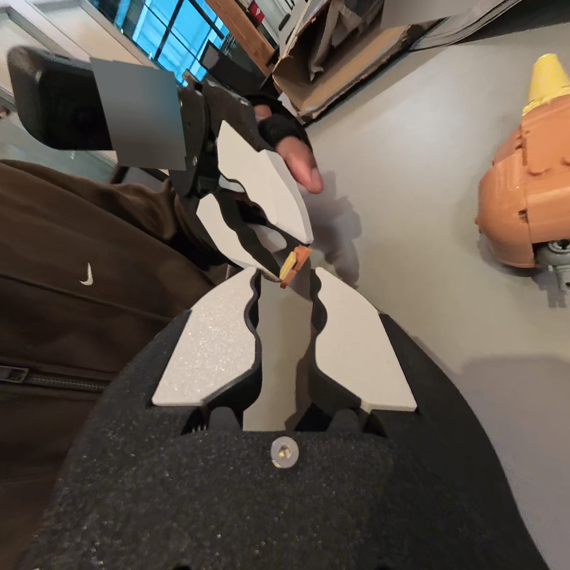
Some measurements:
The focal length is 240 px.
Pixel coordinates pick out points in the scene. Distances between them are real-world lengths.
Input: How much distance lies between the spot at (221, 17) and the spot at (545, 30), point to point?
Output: approximately 294.7 cm
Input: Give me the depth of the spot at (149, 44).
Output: approximately 364.5 cm
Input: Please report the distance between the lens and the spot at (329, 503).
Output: approximately 4.3 cm
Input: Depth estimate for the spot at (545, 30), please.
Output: approximately 16.1 cm
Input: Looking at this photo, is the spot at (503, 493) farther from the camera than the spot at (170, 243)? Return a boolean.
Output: false
